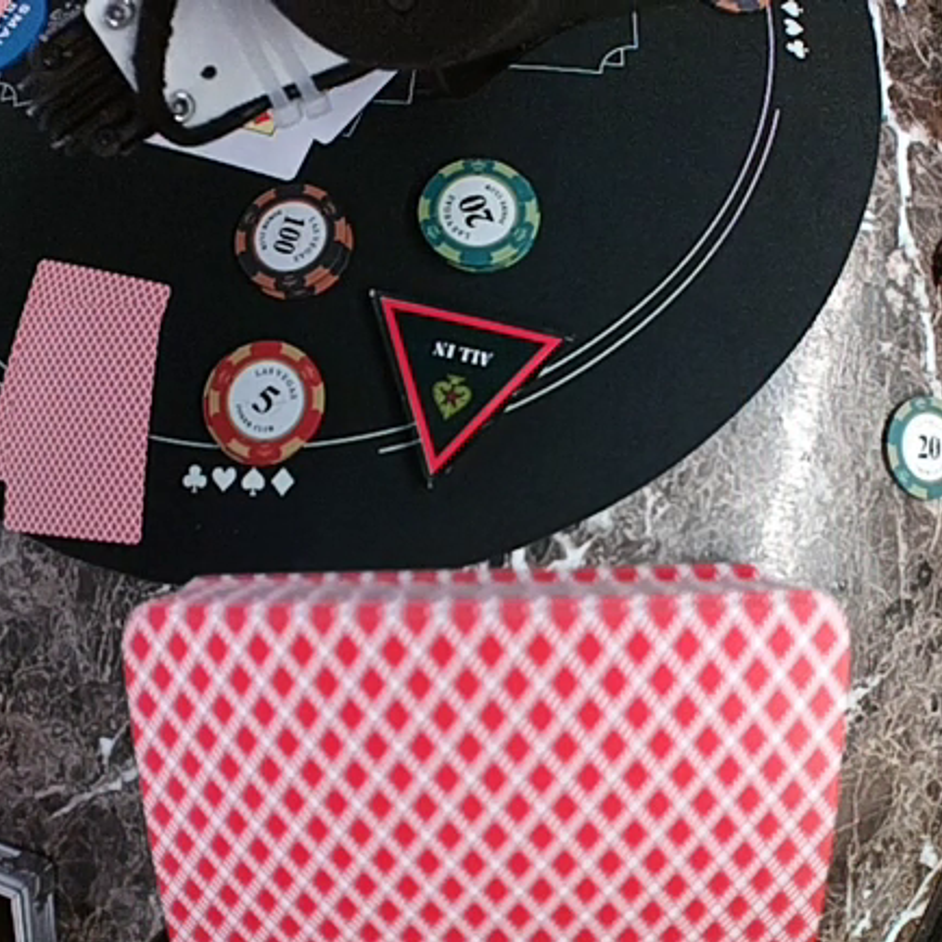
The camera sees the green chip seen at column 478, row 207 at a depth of 23.5 centimetres.
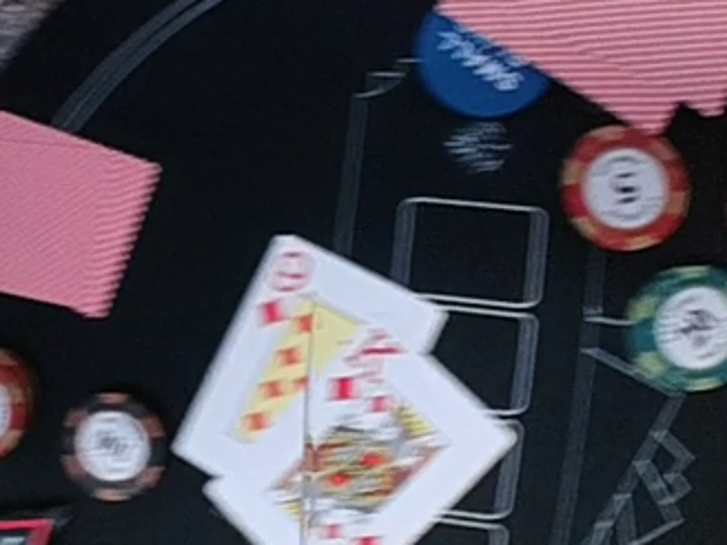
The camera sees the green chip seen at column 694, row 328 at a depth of 21.8 centimetres.
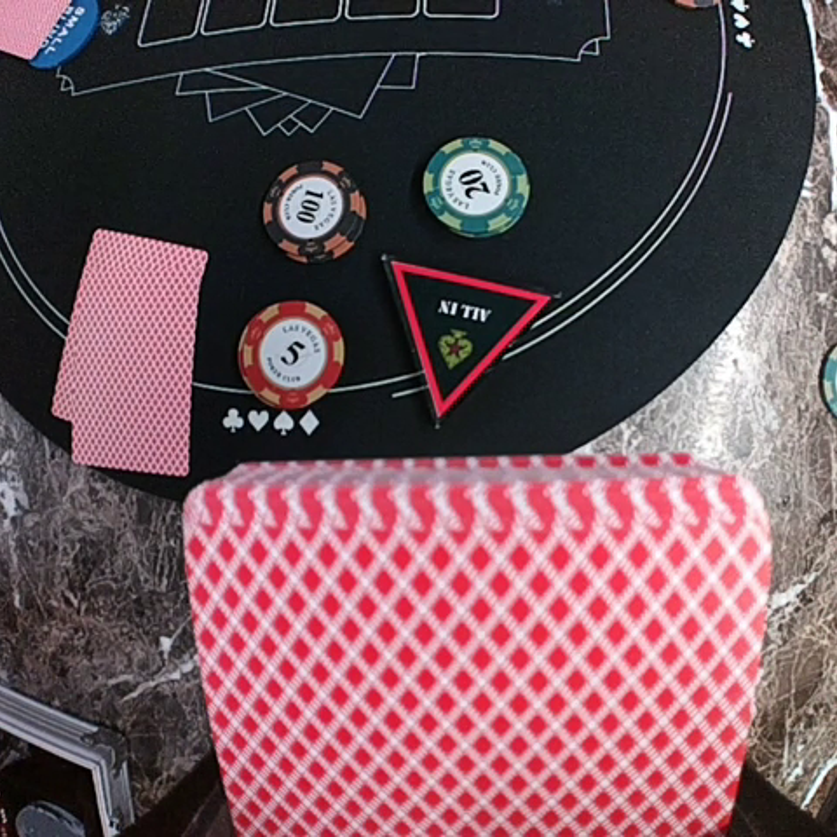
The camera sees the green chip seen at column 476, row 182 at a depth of 21.7 centimetres.
